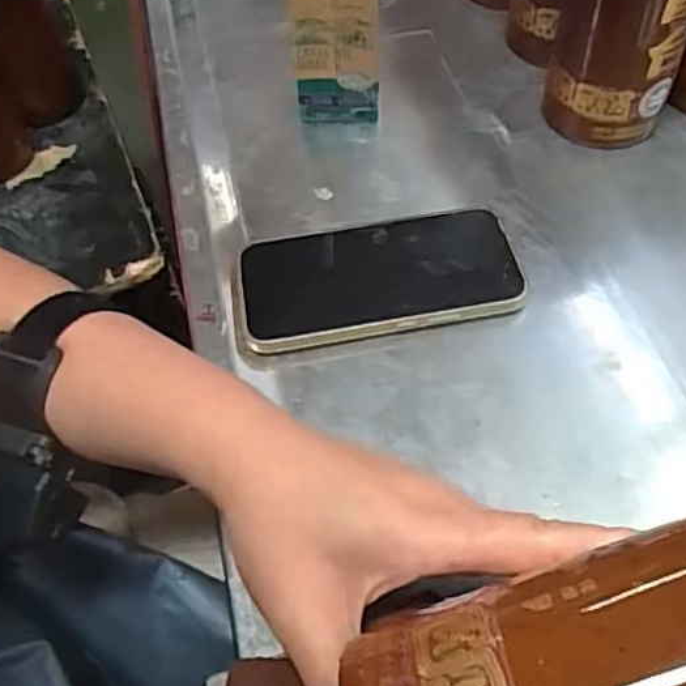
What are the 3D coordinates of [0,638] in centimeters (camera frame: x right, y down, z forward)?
(-14.5, 12.4, 33.7)

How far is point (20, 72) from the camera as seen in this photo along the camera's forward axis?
67.7cm

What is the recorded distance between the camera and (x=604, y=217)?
1.481ft

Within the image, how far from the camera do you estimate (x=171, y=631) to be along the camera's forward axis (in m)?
0.422

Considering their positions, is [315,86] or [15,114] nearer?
[315,86]

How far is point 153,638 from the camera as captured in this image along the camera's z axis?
41.8 cm

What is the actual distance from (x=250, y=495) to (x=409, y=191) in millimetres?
258

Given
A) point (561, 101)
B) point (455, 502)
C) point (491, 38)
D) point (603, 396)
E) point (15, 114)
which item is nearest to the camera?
point (455, 502)

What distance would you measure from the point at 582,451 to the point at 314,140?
27.4cm

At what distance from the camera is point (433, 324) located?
406 mm

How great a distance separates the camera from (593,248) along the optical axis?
43.4 centimetres

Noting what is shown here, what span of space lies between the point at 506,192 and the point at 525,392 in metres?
0.147

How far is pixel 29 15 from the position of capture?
26.27 inches

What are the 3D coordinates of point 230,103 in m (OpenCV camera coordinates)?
(-0.081, -0.174, 0.533)

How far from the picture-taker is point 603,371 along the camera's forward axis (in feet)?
1.278

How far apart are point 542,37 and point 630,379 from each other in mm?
268

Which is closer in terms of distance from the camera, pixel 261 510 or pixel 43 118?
pixel 261 510

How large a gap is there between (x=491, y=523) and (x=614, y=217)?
0.863 ft

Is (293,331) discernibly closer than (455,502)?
No

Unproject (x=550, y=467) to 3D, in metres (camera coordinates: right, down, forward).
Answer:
(0.101, 0.059, 0.365)

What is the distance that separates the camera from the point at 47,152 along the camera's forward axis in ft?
2.290

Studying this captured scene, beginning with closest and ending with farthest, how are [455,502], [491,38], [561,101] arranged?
[455,502]
[561,101]
[491,38]

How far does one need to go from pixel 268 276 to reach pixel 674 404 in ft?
0.744
